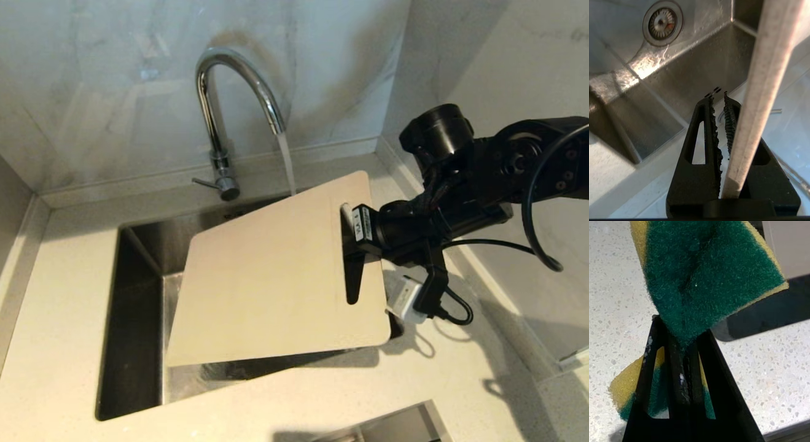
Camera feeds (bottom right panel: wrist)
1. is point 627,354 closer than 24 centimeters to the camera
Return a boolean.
false
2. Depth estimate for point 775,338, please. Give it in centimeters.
35.2 centimeters
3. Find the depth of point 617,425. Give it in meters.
0.288 meters
